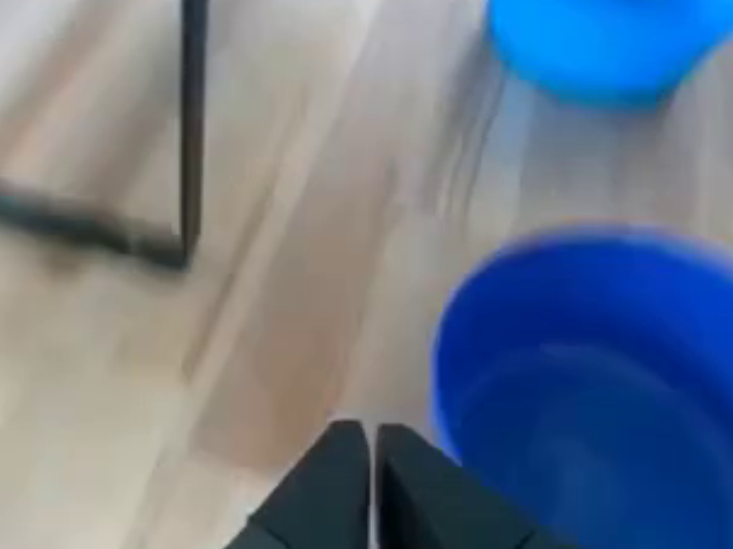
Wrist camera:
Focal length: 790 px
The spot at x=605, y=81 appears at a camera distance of 32.9 cm.
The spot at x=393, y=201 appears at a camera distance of 27.7 cm.
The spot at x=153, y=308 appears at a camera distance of 23.1 cm.
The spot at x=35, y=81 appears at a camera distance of 28.6 cm.
